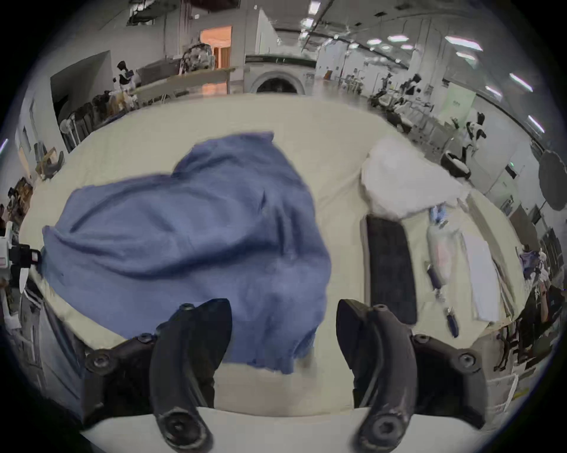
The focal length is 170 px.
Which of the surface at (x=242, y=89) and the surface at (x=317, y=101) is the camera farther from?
the surface at (x=242, y=89)

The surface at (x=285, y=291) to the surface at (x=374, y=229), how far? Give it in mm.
159 millimetres

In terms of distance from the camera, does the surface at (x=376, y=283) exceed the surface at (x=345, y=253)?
nope

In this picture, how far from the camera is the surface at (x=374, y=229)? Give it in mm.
223 millimetres

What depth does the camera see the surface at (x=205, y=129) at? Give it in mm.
386 millimetres

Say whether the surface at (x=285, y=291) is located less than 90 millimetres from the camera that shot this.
nope

